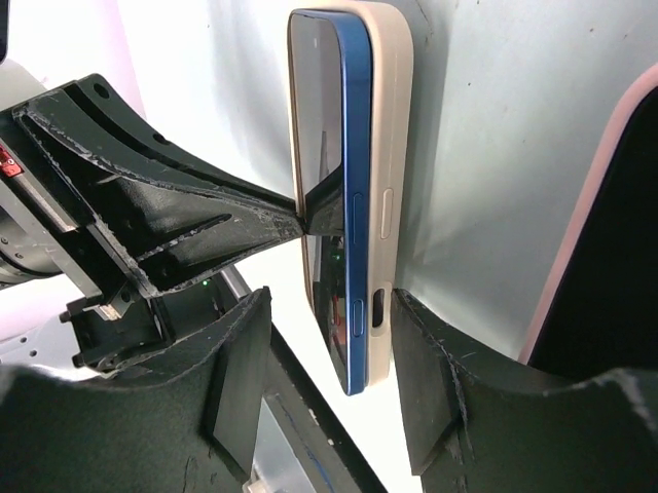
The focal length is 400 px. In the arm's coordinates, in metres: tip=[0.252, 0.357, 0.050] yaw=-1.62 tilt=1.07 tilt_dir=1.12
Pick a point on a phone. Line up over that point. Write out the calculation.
Phone: at (354, 154)
Where the gripper would land: (339, 291)
Error right in the image ~ 0.009 m
Error up in the image ~ 0.055 m
Image right, in the arm's axes = (cos(yaw), sin(yaw)) = (cos(-1.62), sin(-1.62)) = (-0.049, -0.999)
Image up, in the arm's axes = (-sin(yaw), cos(yaw)) = (0.999, -0.049)
Move = error right * image right + error up * image up = 0.009 * (-0.049, -0.999) + 0.055 * (0.999, -0.049) = (0.055, -0.012) m
Target = tip + move = (0.252, 0.357) + (0.055, -0.012) = (0.307, 0.345) m
Distance to move = sqrt(0.055**2 + (-0.012)**2) = 0.056 m
Lined up before the move (within 0.02 m)? 0.056 >= 0.02, so no
